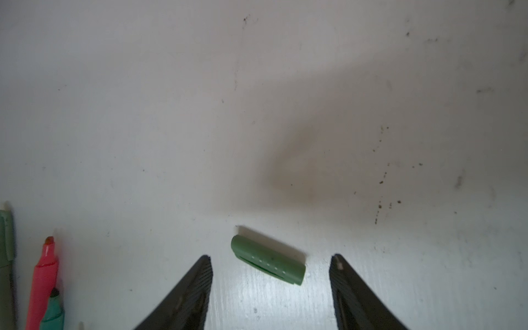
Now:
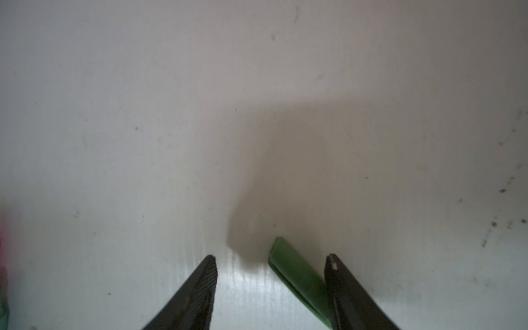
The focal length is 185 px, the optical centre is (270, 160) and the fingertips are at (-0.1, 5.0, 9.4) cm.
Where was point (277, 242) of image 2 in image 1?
[235, 237]
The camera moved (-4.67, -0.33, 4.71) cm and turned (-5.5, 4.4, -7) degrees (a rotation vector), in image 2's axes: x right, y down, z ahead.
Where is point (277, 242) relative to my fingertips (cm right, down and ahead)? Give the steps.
Match in image 1: (235, 237)
Lens distortion: small
With the camera's turn undone = (235, 237) rotated by (5.5, -4.4, 7) degrees = (213, 213)
Disparity in x = 213 - 277 = -64 px
Pixels from centre = 213 - 270 = -57 px
Depth = (focal length × move right - pixels from centre × move ahead) / disparity = (185 × (-4.67) - (-57) × 4.71) / (-64) = (-863.95 - (-268.47)) / (-64) = -595.48 / (-64) = 9.3 cm
Right of the camera ≈ 0.3 cm
Down from the camera ≈ 3.9 cm
From the fingertips = (right, down, depth) - fingertips = (0.3, 3.9, 9.3) - (-0.1, 5.0, 9.4) = (0.4, -1.1, -0.1) cm
Between the fingers? maybe
